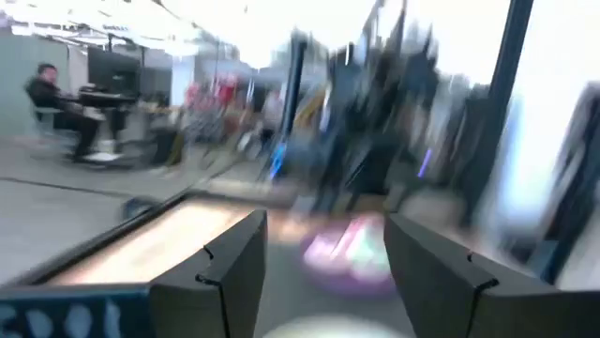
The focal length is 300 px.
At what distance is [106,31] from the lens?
3.690 m

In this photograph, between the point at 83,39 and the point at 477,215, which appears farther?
the point at 83,39

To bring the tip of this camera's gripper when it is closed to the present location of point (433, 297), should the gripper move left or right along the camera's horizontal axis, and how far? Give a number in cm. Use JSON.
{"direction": "right", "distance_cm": 2.3}

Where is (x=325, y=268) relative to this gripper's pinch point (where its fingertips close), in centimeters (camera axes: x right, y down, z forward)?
(2.8, 13.9, 38.9)

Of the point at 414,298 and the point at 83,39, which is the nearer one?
the point at 414,298

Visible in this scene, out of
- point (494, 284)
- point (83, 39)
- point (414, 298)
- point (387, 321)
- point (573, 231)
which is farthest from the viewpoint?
point (83, 39)

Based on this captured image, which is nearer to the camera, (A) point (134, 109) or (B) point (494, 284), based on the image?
(B) point (494, 284)

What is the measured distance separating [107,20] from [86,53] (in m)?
0.475

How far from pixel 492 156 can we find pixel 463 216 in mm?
166

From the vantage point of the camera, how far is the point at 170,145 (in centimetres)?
388.9

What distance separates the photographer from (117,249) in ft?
1.730

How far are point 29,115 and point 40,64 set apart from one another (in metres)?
0.649

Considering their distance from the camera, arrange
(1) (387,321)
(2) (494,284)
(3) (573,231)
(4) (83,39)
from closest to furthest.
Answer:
(2) (494,284)
(1) (387,321)
(3) (573,231)
(4) (83,39)

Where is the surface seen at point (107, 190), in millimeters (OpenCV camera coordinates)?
(-1918, 172, 2959)

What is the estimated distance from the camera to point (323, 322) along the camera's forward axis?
37.7 cm

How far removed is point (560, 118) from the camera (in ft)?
2.770

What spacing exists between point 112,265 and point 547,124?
110.1 cm

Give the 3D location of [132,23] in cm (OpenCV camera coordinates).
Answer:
(-210.4, -183.9, 372.0)

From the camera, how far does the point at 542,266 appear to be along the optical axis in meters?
0.750

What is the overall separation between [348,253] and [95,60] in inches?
172.45

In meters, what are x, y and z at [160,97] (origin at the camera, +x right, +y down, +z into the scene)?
(-1.848, -0.982, 3.935)

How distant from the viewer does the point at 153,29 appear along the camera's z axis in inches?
148.47

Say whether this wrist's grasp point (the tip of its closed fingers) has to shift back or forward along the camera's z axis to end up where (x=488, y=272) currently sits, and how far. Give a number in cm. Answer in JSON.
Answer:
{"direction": "back", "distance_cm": 4.4}

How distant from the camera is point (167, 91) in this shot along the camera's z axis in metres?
3.937

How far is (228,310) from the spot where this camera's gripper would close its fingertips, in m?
0.054

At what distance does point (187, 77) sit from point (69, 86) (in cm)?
140.6

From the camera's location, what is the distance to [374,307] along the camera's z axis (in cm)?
41.5
